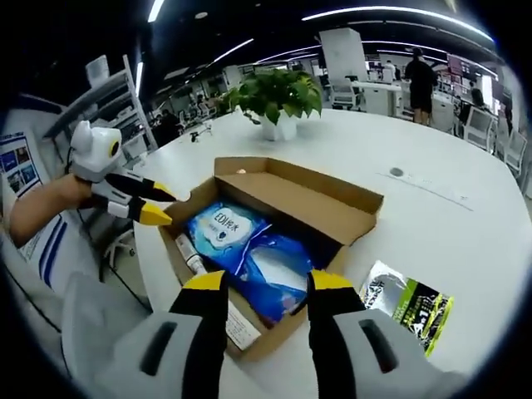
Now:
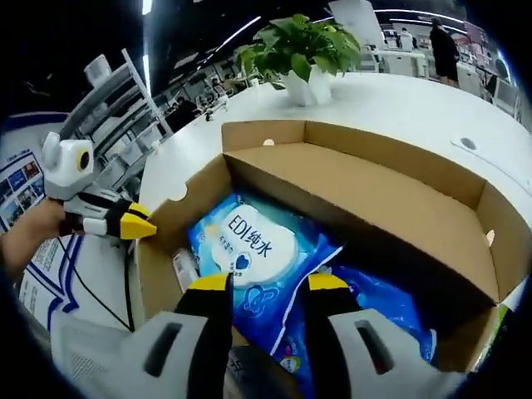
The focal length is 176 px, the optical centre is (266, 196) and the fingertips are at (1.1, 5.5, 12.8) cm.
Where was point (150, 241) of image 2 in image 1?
[163, 225]
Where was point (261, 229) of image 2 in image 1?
[234, 219]
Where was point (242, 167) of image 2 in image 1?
[226, 185]
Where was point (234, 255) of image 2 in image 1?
[218, 232]
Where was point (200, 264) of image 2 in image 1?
[195, 241]
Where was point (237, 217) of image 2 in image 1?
[220, 214]
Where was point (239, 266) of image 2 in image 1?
[221, 237]
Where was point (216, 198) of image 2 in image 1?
[207, 202]
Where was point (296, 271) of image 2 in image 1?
[249, 236]
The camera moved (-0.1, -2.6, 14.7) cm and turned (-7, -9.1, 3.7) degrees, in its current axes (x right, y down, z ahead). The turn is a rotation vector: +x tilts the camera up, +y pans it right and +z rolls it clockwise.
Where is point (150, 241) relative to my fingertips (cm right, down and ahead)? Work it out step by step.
In image 1: (163, 225)
Lens distortion: too large to triangulate
Depth by eye ≈ 18.1 cm
Right of the camera ≈ -14.7 cm
Down from the camera ≈ 5.7 cm
Offset = (right, down, depth) - fingertips = (-14.7, 5.7, 18.1) - (1.1, 5.5, 12.8) = (-15.8, 0.2, 5.3) cm
Would the fingertips close on that exact spot? no
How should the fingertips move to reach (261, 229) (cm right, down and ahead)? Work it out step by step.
In image 1: (234, 219)
Lens distortion: small
Corrected for the turn = (234, 219) rotated by (7, 9.1, -3.7) degrees = (263, 198)
Disparity in y = 198 - 229 = -31 px
Pixels from centre = 198 - 196 = 2 px
Depth = (focal length × move down - pixels from centre × move ahead) / disparity = (176 × (-2.6) - 2 × 14.7) / (-31) = (-457.6 - 29.4) / (-31) = -487 / (-31) = 15.7 cm
Right of the camera = (x - centre x) × depth / focal length = (261 - 266) × 15.7 / 176 = -0.4 cm
Down from the camera = (y - centre y) × depth / focal length = (229 - 196) × 15.7 / 176 = 2.9 cm
Offset = (right, down, depth) - fingertips = (-0.4, 2.9, 15.7) - (1.1, 5.5, 12.8) = (-1.5, -2.6, 2.9) cm
Would the fingertips close on that exact spot? no
